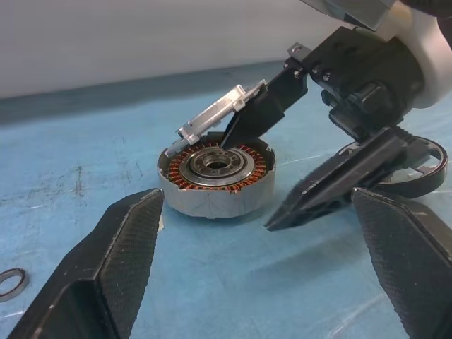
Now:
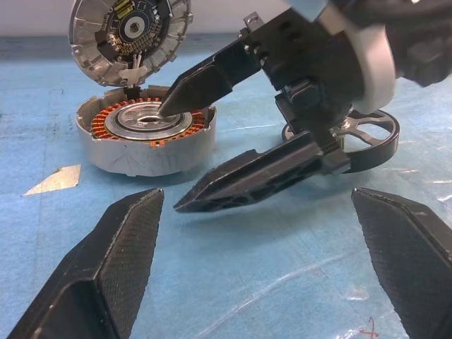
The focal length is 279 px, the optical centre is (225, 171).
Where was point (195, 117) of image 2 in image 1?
[256, 159]
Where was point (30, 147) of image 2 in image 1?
[114, 195]
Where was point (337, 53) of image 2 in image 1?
moved
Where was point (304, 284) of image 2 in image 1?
[384, 309]
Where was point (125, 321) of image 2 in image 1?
on the gripper
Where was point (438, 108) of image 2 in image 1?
out of view
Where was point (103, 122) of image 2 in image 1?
[178, 171]
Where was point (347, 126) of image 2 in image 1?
hidden
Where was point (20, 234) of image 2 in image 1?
hidden
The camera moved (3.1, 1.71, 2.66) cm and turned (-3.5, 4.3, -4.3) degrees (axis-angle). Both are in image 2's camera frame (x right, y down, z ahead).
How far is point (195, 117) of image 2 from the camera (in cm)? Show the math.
Match in image 1: (256, 159)
Lens distortion: small
With the camera's turn undone = (256, 159) rotated by (3.5, -4.3, 4.3) degrees = (236, 144)
Shift in x = 236 - 195 = 41 px
Pixels from centre = 236 - 225 = 11 px
Depth = (focal length * move right - pixels from centre * move ahead) / shift = (279 * 3.1 - 11 * 2.66) / 41 = (864.9 - 29.26) / 41 = 835.64 / 41 = 20.4 cm
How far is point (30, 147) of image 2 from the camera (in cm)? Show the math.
Match in image 1: (114, 195)
Lens distortion: small
With the camera's turn undone = (114, 195) rotated by (3.5, -4.3, 4.3) degrees = (88, 169)
Shift in x = 88 - 30 = 58 px
Pixels from centre = 88 - 225 = -137 px
Depth = (focal length * move right - pixels from centre * move ahead) / shift = (279 * 3.1 - (-137) * 2.66) / 58 = (864.9 - (-364.42)) / 58 = 1229.32 / 58 = 21.2 cm
